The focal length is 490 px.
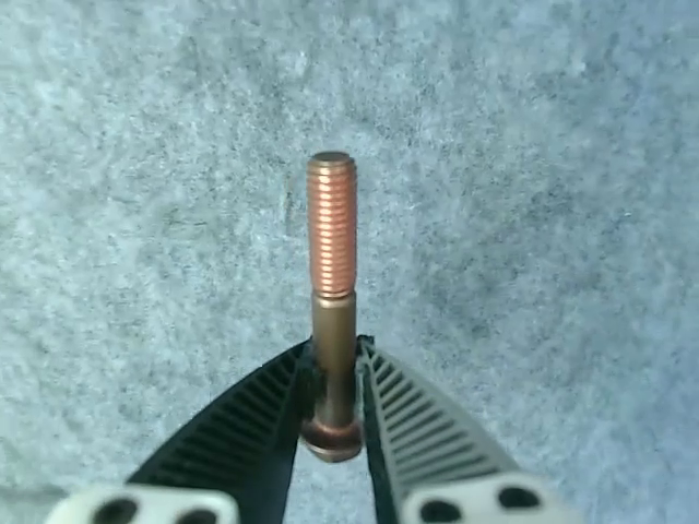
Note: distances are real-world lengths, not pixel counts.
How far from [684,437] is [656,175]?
121 mm

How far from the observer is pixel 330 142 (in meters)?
0.15

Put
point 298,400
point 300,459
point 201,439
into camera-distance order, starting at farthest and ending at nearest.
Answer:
point 300,459 → point 298,400 → point 201,439

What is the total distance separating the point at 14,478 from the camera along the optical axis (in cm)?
20.1

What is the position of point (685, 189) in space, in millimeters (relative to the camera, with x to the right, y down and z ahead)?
(108, -23, 159)

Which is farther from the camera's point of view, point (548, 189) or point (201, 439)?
point (548, 189)

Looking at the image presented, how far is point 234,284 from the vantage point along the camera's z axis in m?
0.17

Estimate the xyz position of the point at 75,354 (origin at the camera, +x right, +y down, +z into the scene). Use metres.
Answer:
(-0.097, 0.033, 0.176)

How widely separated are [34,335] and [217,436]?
0.12m

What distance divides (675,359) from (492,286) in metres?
0.08

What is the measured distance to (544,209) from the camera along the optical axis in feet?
0.53

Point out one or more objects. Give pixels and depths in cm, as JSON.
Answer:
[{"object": "copper-coloured bolt", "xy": [332, 251], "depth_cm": 10.6}]

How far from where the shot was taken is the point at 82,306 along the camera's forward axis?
0.17 metres

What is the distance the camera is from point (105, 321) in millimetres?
170

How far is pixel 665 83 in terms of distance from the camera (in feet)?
0.48

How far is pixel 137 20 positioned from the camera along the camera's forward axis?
0.431 ft

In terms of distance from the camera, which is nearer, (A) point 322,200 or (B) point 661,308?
(A) point 322,200

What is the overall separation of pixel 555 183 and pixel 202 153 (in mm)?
110
